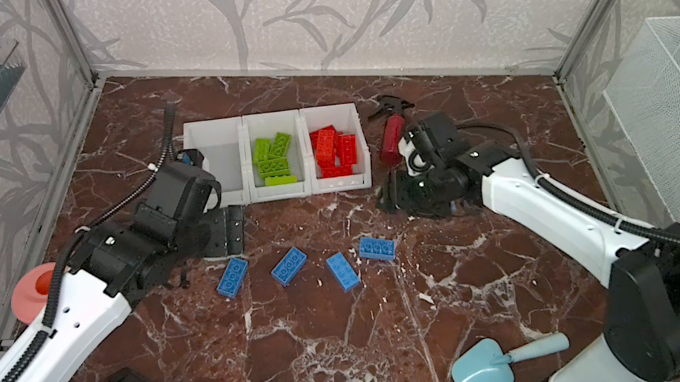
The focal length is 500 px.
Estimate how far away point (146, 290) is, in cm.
52.1
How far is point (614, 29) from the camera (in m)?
1.095
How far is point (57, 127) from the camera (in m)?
1.148
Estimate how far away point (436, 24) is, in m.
1.173
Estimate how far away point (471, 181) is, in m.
0.628
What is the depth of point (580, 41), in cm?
117.2
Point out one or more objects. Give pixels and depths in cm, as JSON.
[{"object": "blue lego", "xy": [287, 268], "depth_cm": 89.6}, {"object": "blue lego studs up", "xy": [345, 275], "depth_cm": 89.3}]
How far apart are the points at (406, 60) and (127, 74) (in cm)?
69.8
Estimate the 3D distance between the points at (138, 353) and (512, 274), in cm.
66.6
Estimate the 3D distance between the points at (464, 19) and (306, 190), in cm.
55.6
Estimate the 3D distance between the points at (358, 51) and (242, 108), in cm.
31.9
